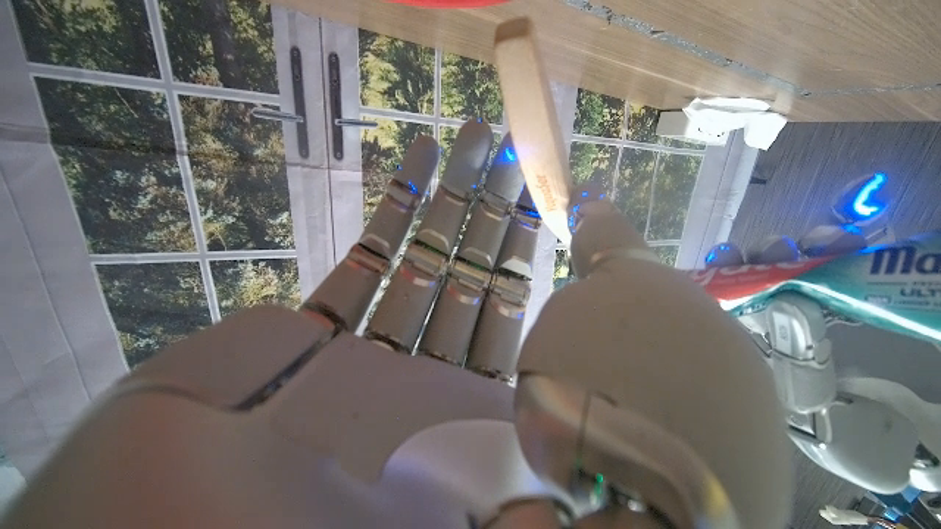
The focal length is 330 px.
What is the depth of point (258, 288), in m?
0.502
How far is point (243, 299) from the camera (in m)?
0.500
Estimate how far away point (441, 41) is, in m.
0.438
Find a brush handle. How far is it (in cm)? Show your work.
Location: (534, 125)
Edges: (514, 140), (561, 128)
Size in pixels = √((561 − 514)² + (140 − 128)²) = 49 px
True size ≈ 1.5 cm
Depth = focal length × true size / size in pixels = 330 × 1.5 / 49 = 10.1 cm
